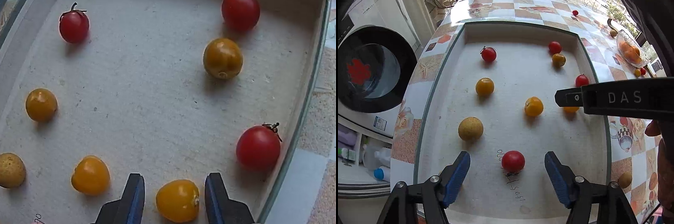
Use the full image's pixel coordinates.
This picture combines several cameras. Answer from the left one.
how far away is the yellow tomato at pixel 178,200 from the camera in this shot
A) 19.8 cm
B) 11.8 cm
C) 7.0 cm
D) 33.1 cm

B) 11.8 cm

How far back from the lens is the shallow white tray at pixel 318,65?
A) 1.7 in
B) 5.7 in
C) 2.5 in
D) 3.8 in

D) 3.8 in

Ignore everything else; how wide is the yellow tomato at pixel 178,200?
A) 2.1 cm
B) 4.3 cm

A) 2.1 cm

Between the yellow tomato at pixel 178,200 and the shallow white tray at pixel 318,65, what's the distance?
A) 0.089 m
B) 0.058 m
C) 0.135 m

A) 0.089 m

